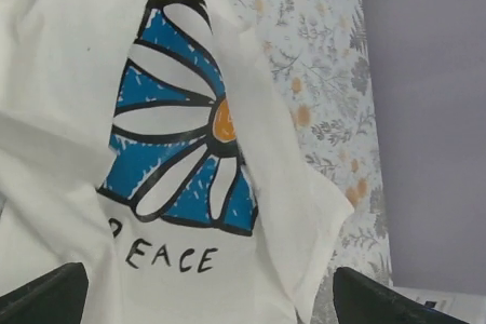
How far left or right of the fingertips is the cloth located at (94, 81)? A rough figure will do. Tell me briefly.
95 millimetres to the left or so.
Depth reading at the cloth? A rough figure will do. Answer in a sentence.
The camera is 341 millimetres from the cloth.
